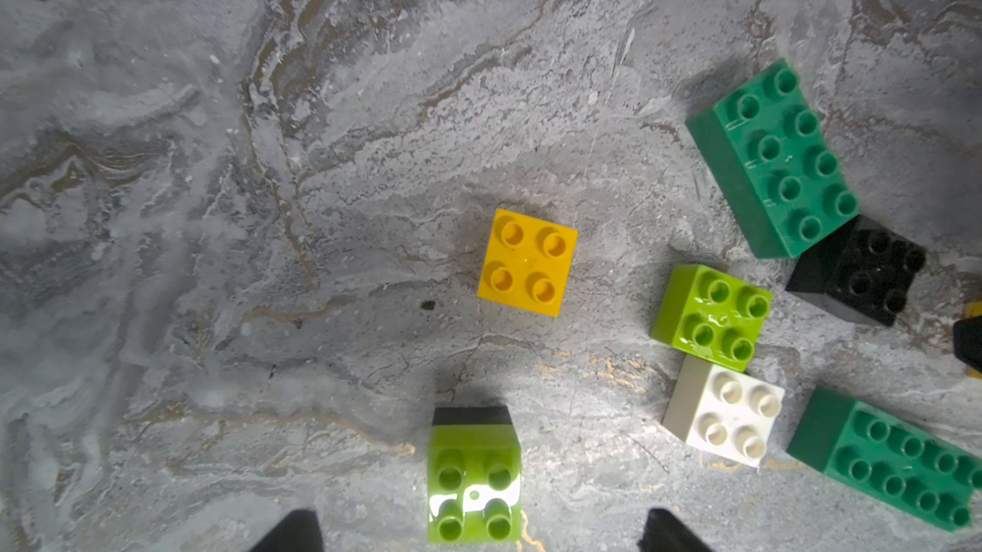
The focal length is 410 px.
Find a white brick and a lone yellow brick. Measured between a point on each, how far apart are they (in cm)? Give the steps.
White brick: at (723, 411), depth: about 16.1 cm
Lone yellow brick: at (529, 262), depth: about 15.1 cm
Gap in the image plane: about 9.5 cm
Depth gap = 16.1 - 15.1 = 1.0 cm
Distance = sqrt(gap in the image plane^2 + depth gap^2) = sqrt(9.5^2 + 1.0^2) = 9.6 cm
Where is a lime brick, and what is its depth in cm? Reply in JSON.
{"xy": [710, 316], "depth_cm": 15.7}
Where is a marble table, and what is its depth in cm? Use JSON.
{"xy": [131, 277], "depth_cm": 16.3}
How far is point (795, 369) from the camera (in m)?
0.18
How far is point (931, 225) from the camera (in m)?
0.18
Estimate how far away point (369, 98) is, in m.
0.16
